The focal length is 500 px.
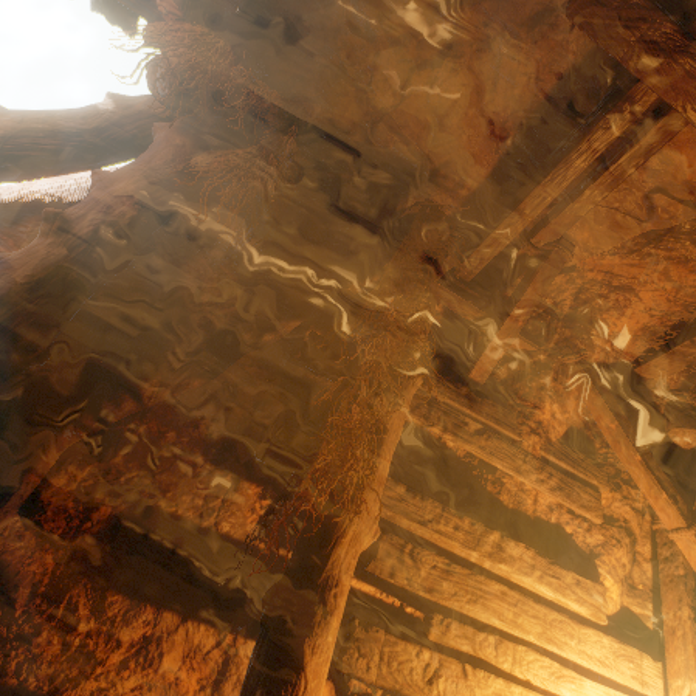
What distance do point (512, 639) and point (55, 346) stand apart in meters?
3.36

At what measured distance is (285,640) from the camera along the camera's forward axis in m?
2.18

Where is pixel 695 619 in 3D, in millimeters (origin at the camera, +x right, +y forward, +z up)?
(2457, 3276, -1916)

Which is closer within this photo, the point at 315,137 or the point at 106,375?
the point at 106,375

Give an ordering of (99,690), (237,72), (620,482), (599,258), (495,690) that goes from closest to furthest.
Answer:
(99,690) < (495,690) < (237,72) < (599,258) < (620,482)

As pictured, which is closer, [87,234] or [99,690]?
[99,690]

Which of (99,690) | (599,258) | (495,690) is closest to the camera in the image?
(99,690)

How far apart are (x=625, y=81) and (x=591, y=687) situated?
372 cm

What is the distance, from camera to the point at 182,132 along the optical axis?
360cm

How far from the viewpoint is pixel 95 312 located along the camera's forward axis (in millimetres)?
3164

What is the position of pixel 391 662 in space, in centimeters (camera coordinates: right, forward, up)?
(24, 265, -165)

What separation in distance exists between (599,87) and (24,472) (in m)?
3.92

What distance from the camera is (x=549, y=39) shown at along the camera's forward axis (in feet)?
9.28

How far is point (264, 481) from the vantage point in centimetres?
318

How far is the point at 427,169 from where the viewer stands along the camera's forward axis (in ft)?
12.3

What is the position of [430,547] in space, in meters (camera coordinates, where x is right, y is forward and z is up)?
(0.58, 3.39, -1.36)

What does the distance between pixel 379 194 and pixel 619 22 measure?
6.40 ft

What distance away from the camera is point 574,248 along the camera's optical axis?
363 cm

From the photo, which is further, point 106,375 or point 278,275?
point 278,275

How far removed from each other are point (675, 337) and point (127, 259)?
416 cm

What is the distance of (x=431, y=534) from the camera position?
10.1 ft

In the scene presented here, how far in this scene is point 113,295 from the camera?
3.25m

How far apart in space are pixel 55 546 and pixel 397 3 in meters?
3.53
